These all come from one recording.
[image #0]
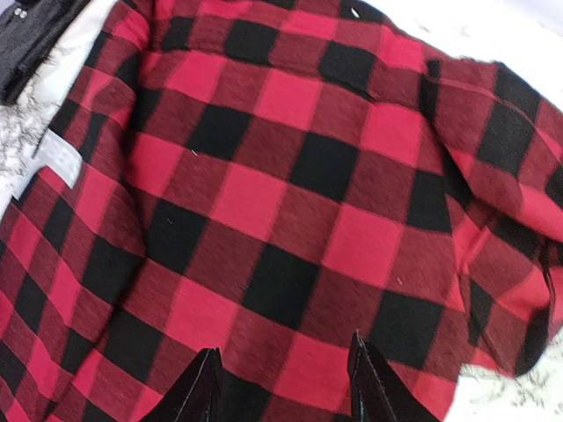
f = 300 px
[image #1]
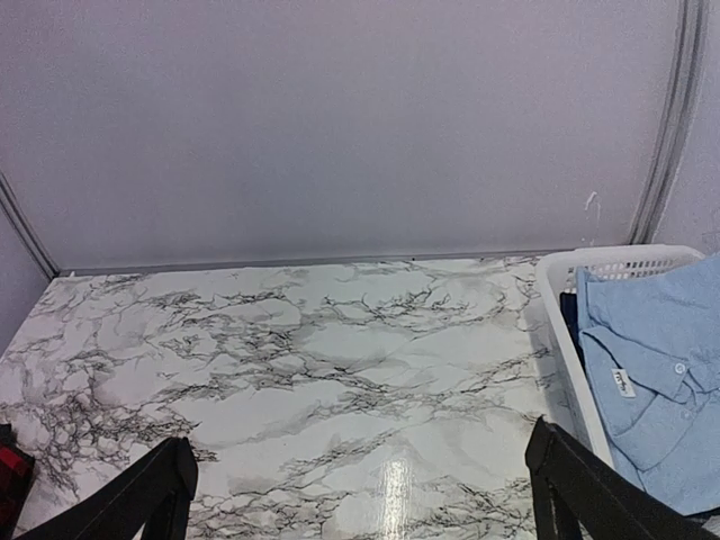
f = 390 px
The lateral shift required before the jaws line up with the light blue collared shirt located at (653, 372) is 30.2 cm to the right.
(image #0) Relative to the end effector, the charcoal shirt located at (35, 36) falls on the left.
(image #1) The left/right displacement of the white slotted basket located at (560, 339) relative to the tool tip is 19.1 cm to the right.
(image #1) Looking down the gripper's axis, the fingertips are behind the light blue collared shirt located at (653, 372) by 15.8 cm.
